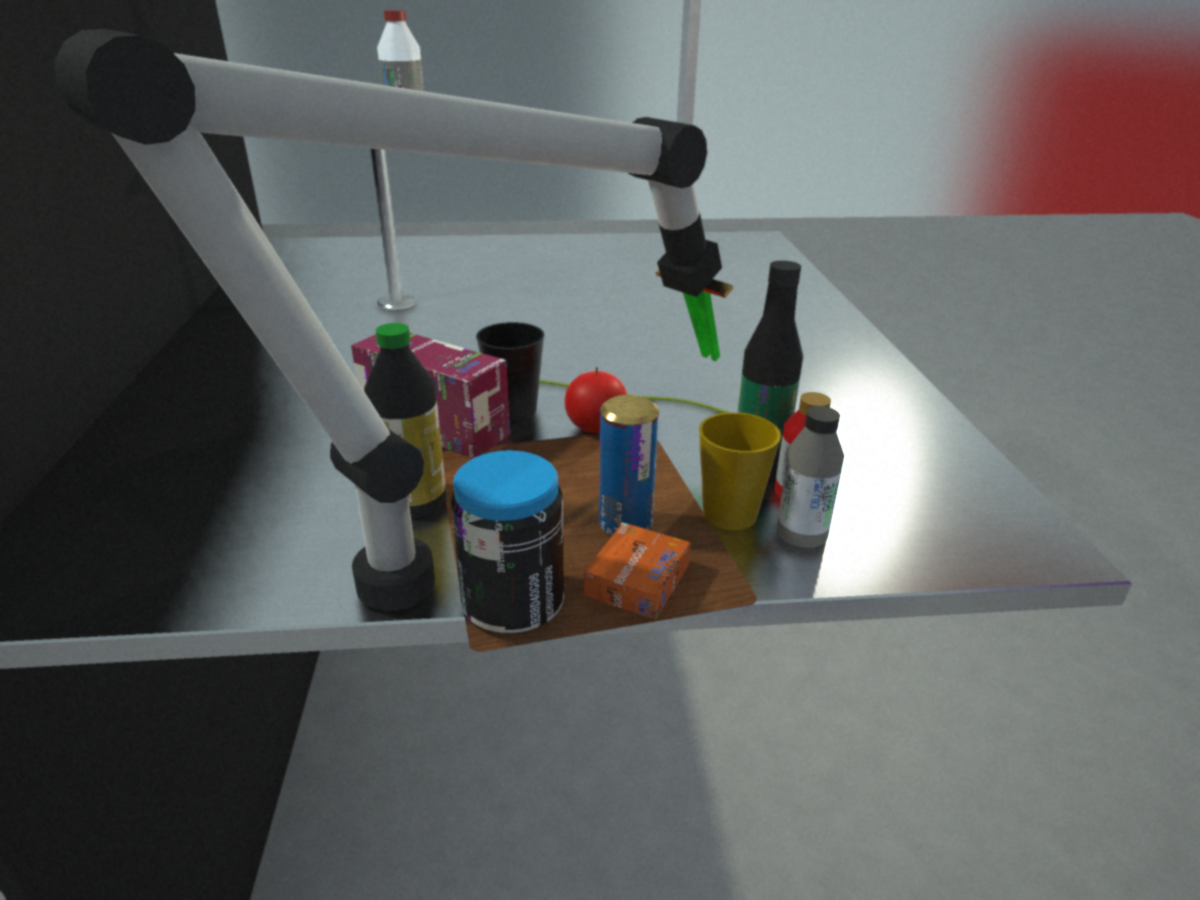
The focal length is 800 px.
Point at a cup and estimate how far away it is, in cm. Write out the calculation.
Location: (735, 470)
Edges: (740, 413), (740, 529)
Size in pixels = 529 − 413 = 116 px
Real size ≈ 11.5 cm
Depth = focal length × real size / size in pixels = 800 × 11.5 / 116 = 79.3 cm
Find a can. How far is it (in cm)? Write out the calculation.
Location: (627, 462)
Edges: (627, 523), (629, 395)
Size in pixels = √((629 − 627)² + (523 − 395)²) = 128 px
Real size ≈ 12.2 cm
Depth = focal length × real size / size in pixels = 800 × 12.2 / 128 = 76.2 cm
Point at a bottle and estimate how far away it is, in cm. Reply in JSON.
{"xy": [409, 411], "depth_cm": 74.2}
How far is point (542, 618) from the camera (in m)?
0.663
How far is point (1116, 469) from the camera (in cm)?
266.8
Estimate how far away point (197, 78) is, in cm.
43.7
